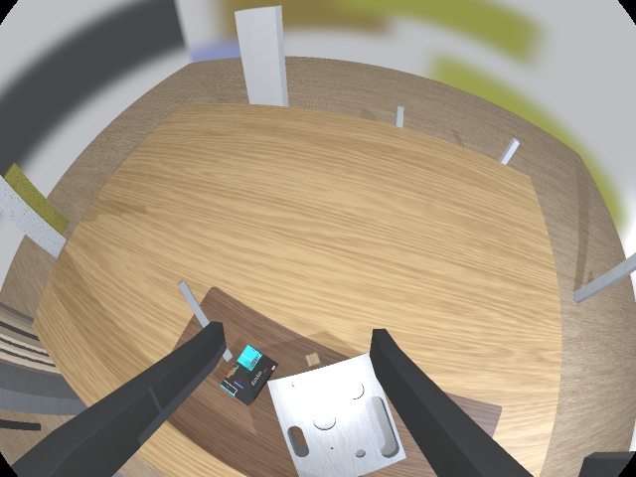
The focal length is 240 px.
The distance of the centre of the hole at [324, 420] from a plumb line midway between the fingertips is 103mm.
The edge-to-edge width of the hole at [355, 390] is 28mm.
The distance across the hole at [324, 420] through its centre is 34mm.
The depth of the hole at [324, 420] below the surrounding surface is 9mm.
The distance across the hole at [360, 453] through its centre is 16mm.
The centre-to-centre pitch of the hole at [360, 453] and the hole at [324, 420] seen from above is 83mm.
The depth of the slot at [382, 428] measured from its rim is 17mm.
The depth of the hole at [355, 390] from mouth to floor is 8mm.
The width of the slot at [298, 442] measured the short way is 23mm.
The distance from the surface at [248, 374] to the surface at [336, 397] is 154mm.
